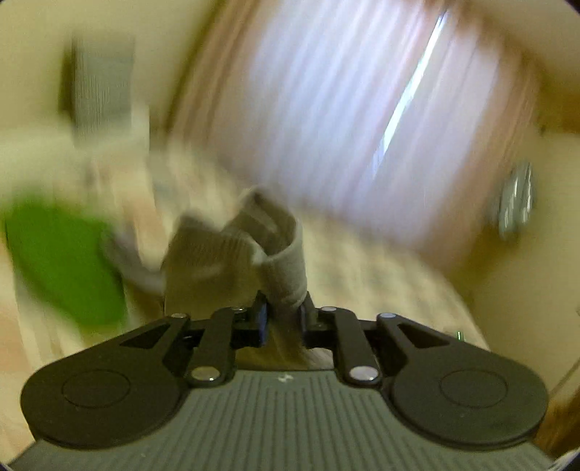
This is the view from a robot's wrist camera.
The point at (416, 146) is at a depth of 171 cm.
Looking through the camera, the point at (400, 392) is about 5 cm away.
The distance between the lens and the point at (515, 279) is 164 cm.
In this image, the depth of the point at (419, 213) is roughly 195 cm.
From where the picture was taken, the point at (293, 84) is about 165 cm away.
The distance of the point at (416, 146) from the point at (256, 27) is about 140 cm.
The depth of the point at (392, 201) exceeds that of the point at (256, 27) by 48 cm.
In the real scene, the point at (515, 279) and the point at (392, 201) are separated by 132 cm, point to point.
